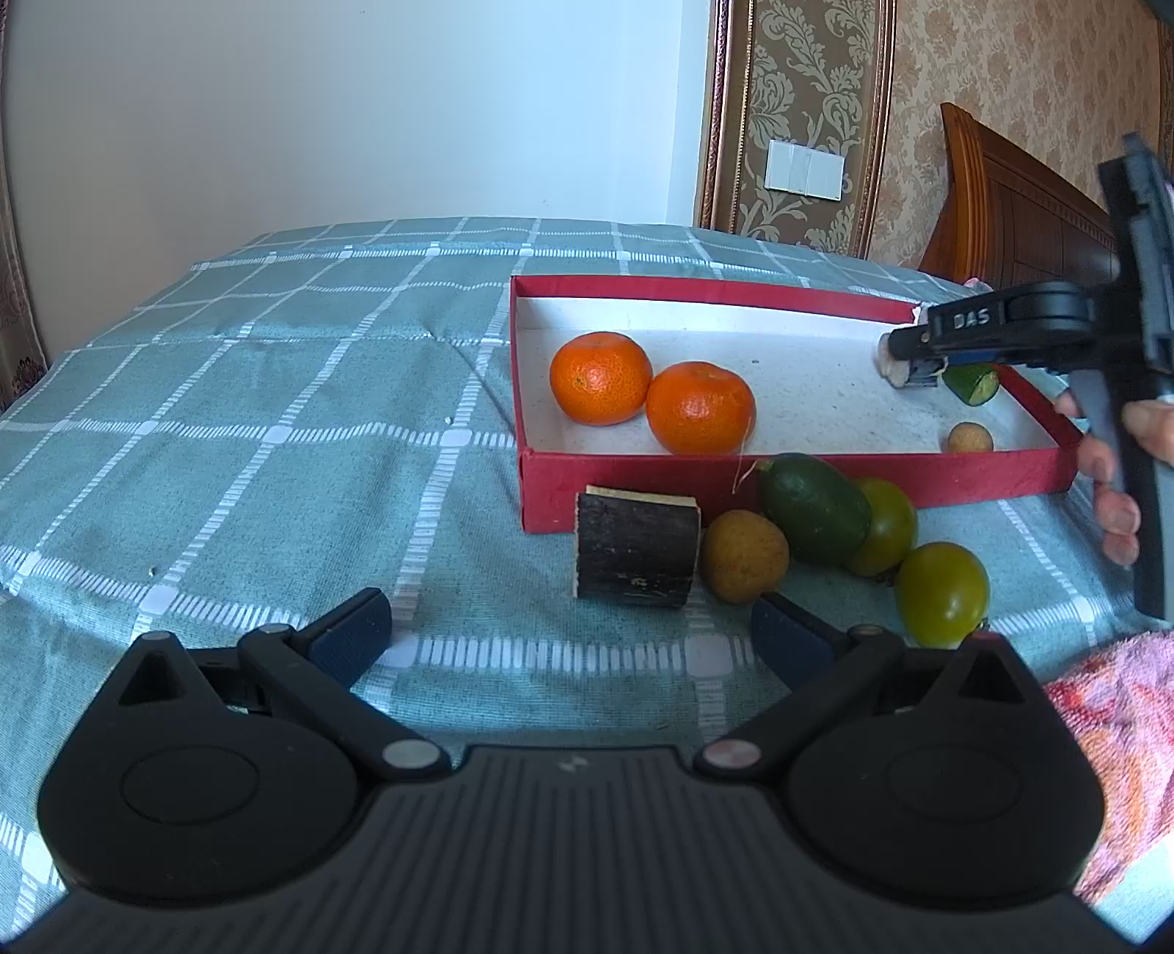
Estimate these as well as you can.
The orange at pixel (x=601, y=372): how wide? In centimetres, please.
4.2
Please give distance of the red-walled tray at pixel (x=825, y=402) from the orange at pixel (x=601, y=372). In centimetres, please.
13.9
